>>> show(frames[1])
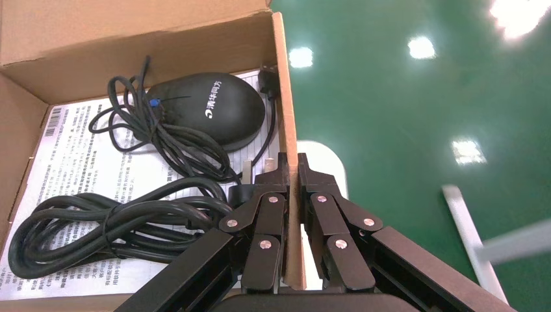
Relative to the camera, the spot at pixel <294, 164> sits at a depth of 6in.
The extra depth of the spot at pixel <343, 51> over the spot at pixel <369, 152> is 8in.
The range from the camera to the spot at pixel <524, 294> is 32in.
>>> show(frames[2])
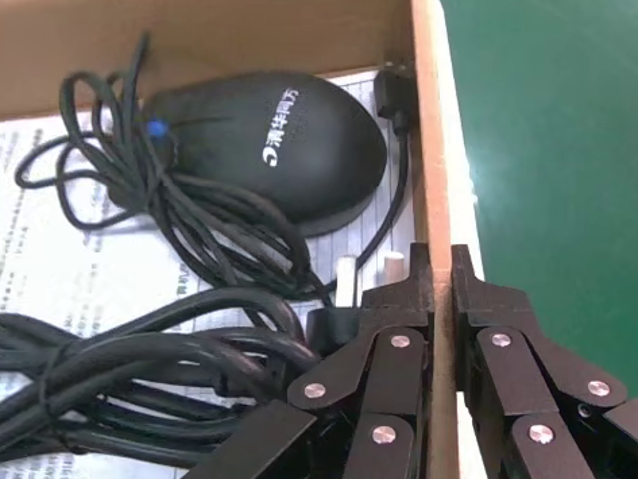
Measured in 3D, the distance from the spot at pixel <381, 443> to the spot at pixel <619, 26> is 43in.
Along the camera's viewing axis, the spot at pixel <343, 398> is 4in out.
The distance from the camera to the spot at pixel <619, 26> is 38in.
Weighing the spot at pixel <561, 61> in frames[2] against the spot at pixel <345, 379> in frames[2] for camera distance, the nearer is the spot at pixel <345, 379> in frames[2].
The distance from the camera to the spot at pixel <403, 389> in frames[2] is 4in.
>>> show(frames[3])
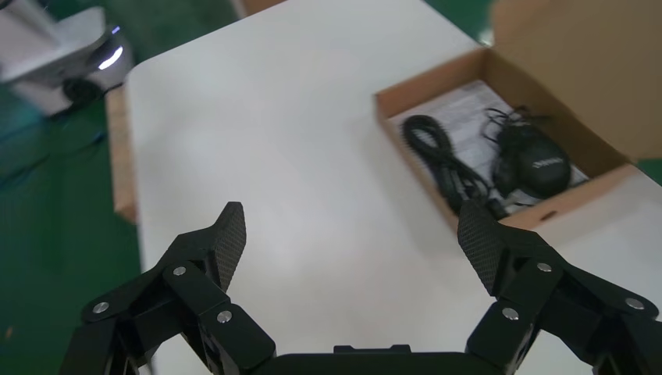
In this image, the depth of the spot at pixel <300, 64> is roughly 23in.
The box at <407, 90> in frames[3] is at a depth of 19in.
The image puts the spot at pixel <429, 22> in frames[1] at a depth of 51in.
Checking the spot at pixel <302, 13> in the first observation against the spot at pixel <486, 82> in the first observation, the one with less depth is the spot at pixel <486, 82> in the first observation.
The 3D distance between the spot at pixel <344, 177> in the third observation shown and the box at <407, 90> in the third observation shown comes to 6in.
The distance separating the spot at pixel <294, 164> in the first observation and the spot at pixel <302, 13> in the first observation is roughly 55in.
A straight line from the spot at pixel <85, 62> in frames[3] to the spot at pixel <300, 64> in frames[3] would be 54in long.
